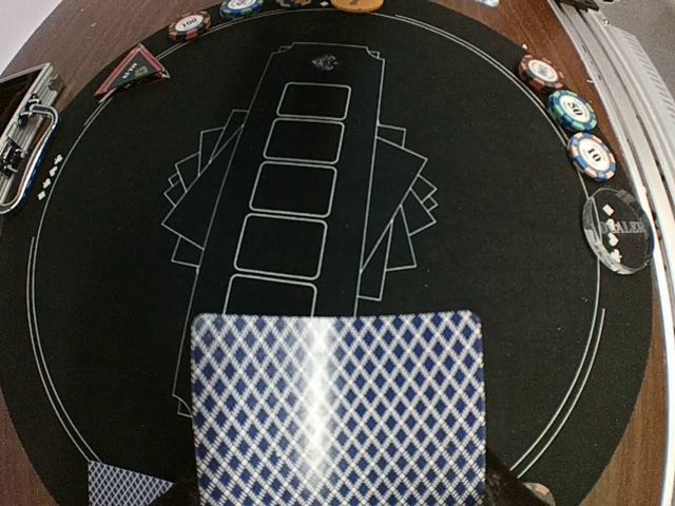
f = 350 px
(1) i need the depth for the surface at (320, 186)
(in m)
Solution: roughly 0.20m
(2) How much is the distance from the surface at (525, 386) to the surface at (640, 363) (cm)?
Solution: roughly 9cm
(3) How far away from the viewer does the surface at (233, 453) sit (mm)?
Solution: roughly 59mm
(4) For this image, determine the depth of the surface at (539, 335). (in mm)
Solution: roughly 169mm
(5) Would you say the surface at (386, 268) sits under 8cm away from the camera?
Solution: no
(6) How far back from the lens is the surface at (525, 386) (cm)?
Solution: roughly 16cm
